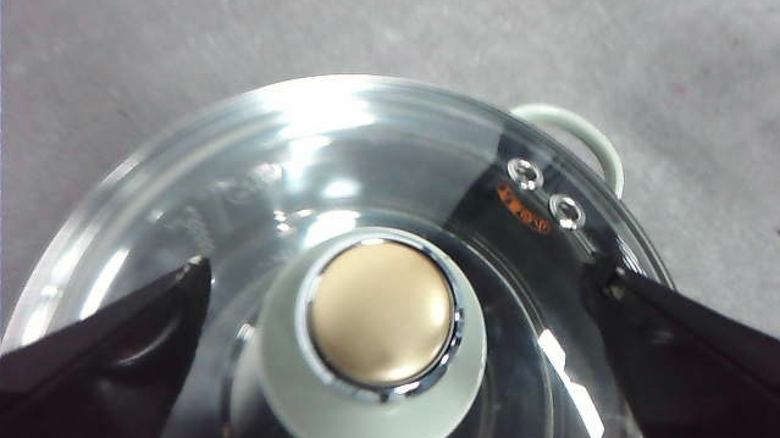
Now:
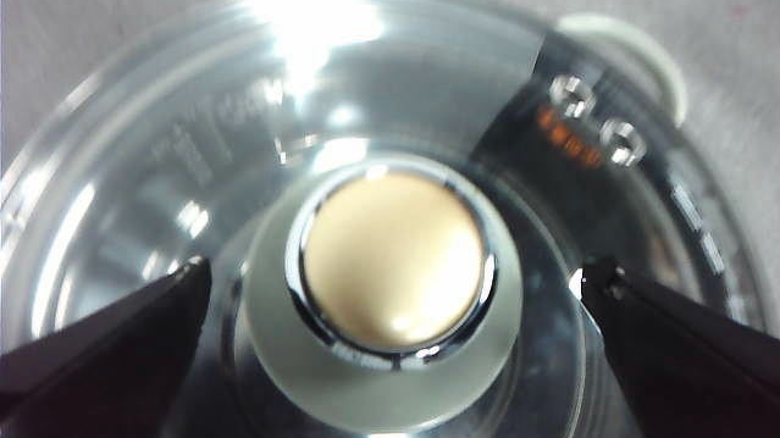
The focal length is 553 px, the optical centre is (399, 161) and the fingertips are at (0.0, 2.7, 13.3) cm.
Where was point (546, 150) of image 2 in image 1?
[506, 219]
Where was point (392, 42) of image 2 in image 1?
[375, 129]
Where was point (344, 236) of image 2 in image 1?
[343, 294]
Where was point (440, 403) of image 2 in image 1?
[421, 432]
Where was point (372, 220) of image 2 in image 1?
[365, 281]
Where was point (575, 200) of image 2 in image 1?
[533, 260]
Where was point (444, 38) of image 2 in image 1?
[420, 126]
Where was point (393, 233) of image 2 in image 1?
[381, 291]
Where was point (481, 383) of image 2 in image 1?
[456, 416]
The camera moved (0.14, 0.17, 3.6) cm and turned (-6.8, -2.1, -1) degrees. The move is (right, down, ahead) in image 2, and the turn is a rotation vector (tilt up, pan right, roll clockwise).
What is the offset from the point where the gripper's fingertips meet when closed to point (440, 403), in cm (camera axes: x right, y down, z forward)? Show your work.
In image 1: (421, 432)
Lens distortion: small
With the camera's turn undone = (421, 432) rotated by (6.8, 2.1, 1) degrees = (436, 356)
Shift in y = 356 - 403 = -47 px
Pixels from centre = 356 - 161 = 195 px
Depth = (focal length · move down - pixels from centre · move ahead) / shift = (553 · 0.17 - 195 · 3.6) / (-47) = (94.01 - 702) / (-47) = -607.99 / (-47) = 12.9 cm
Right of the camera = (x - centre x) · depth / focal length = (440 - 399) · 12.9 / 553 = 1.0 cm
Down from the camera = (y - centre y) · depth / focal length = (403 - 161) · 12.9 / 553 = 5.6 cm
From the fingertips = (right, down, depth) - fingertips = (1.0, 5.6, 12.9) - (0.0, 2.7, 13.3) = (1.0, 2.9, -0.4) cm
Between the fingers? no
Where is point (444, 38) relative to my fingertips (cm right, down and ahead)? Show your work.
In image 1: (420, 126)
Lens distortion: small
With the camera's turn undone = (420, 126) rotated by (6.8, 2.1, 1) degrees = (442, 60)
Shift in y = 60 - 38 = 22 px
Pixels from centre = 60 - 161 = -101 px
Depth = (focal length · move down - pixels from centre · move ahead) / shift = (553 · 0.17 - (-101) · 3.6) / 22 = (94.01 - (-363.6)) / 22 = 457.61 / 22 = 20.8 cm
Right of the camera = (x - centre x) · depth / focal length = (444 - 399) · 20.8 / 553 = 1.7 cm
Down from the camera = (y - centre y) · depth / focal length = (38 - 161) · 20.8 / 553 = -4.6 cm
From the fingertips = (right, down, depth) - fingertips = (1.7, -4.6, 20.8) - (0.0, 2.7, 13.3) = (1.7, -7.3, 7.5) cm
Between the fingers? no
